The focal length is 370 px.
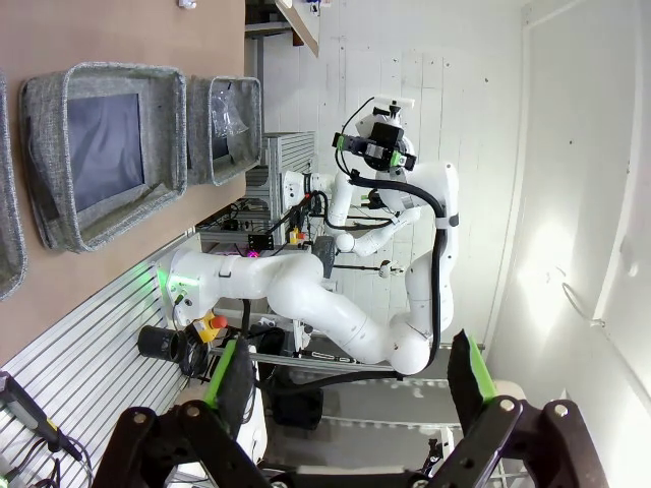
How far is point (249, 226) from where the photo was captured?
7.866ft

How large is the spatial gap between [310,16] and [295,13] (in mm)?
554

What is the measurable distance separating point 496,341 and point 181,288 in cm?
362.4

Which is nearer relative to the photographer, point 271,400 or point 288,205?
point 288,205

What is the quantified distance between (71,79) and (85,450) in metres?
0.69

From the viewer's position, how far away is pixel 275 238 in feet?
6.72

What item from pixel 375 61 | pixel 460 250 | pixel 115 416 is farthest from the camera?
pixel 460 250

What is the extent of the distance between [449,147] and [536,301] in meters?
1.64

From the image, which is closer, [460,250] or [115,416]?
[115,416]

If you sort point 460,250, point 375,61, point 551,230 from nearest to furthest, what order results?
point 551,230, point 375,61, point 460,250

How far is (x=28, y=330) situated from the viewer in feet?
1.13

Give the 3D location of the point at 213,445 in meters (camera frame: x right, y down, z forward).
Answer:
(-0.030, 0.051, 0.084)

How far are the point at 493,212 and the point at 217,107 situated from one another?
3258 millimetres

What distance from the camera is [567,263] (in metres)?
2.30

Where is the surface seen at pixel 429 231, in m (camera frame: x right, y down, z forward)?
(1.024, -0.186, 3.663)

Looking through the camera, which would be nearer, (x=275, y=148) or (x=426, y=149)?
(x=275, y=148)

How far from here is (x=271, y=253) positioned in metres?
2.13

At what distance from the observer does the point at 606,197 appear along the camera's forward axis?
178.2 cm

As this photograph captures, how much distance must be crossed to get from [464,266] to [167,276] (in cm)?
335.3

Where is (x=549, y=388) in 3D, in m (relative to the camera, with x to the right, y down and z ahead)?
(1.694, 1.069, 2.343)

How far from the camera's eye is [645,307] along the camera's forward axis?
1.38m

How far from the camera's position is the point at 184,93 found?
546 millimetres

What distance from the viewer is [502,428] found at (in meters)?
0.08
